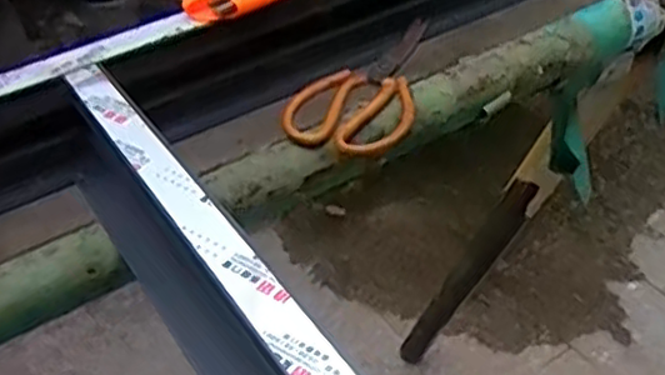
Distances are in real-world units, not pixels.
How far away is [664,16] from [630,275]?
48.91 inches

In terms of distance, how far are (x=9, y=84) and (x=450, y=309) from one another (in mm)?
1046

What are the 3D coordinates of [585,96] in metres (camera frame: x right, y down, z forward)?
(0.281, -0.101, 0.861)

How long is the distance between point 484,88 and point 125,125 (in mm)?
303

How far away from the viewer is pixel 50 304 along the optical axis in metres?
0.549

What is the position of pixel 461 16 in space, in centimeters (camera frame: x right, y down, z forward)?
(12.6, -16.5, 76.4)

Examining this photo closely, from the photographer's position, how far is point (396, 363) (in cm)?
173.9

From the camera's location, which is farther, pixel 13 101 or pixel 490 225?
pixel 490 225

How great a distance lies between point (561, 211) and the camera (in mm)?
2080

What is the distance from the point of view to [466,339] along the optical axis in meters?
1.763

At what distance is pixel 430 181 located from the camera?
2.088 m

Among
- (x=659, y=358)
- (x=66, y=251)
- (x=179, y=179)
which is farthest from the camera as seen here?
(x=659, y=358)

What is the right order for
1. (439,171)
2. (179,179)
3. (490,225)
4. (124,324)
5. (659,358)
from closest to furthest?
(179,179) → (490,225) → (659,358) → (124,324) → (439,171)

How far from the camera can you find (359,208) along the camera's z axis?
2081 millimetres

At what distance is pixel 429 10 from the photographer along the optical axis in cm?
74.3

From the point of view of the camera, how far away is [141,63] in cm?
61.1

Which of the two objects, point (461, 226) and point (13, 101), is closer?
point (13, 101)

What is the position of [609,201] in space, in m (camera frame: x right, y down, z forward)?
(0.751, 0.038, 2.088)

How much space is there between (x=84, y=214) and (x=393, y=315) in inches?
52.70

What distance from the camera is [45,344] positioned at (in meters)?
1.912

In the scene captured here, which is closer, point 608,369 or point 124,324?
point 608,369

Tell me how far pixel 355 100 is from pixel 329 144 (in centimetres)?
5.3

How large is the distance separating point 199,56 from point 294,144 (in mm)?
104
